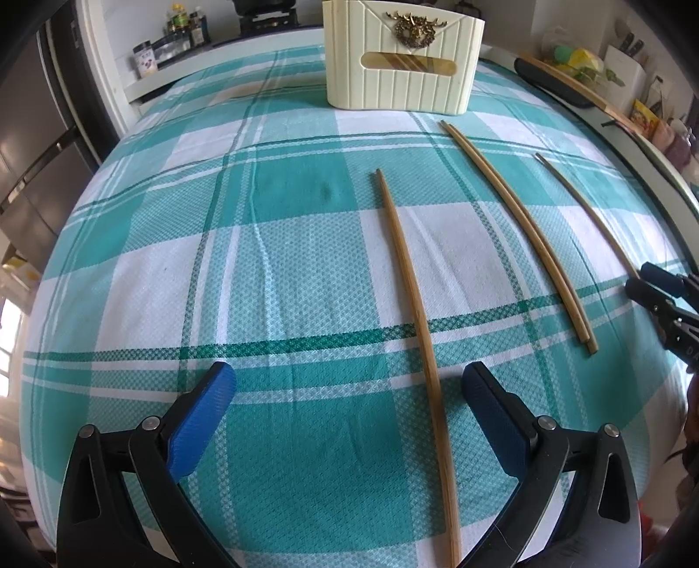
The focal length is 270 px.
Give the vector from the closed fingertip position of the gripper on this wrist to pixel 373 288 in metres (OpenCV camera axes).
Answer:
(0.013, -0.035, 0.001)

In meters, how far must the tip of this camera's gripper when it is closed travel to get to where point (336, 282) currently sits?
0.039

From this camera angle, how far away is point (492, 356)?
11.2 cm

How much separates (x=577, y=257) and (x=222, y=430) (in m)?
0.242

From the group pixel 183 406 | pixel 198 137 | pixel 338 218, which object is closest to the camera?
pixel 183 406

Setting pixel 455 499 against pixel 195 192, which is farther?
pixel 195 192

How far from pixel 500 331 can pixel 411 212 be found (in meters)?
0.087

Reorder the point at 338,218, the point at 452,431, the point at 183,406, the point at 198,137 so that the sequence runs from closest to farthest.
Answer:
the point at 183,406
the point at 452,431
the point at 338,218
the point at 198,137

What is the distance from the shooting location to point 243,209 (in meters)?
0.162

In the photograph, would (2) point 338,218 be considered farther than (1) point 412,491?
Yes

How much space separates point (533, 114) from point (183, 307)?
0.500 metres

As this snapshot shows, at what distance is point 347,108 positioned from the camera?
235 millimetres

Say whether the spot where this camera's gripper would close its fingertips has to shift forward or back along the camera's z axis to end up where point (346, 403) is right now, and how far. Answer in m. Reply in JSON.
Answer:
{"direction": "back", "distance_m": 0.026}

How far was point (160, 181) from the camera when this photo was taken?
18.8 cm

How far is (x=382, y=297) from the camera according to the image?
0.423 feet

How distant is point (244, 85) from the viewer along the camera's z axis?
313mm

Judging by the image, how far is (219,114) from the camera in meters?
0.255

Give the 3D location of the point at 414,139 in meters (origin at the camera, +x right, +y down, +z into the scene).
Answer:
(0.059, -0.130, 0.203)

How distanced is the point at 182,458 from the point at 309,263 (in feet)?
0.353

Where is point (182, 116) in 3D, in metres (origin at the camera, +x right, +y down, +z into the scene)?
(-0.233, -0.245, 0.271)

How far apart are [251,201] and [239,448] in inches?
5.74

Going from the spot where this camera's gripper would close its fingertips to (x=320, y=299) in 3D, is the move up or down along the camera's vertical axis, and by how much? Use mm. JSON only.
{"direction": "up", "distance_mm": 30}

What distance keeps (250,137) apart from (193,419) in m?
0.235

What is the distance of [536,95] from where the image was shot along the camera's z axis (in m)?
0.356

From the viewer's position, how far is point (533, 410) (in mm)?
95

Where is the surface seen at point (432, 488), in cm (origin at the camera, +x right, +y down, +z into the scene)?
(3.5, 8.1, 8.4)

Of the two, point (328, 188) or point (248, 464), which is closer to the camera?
point (248, 464)
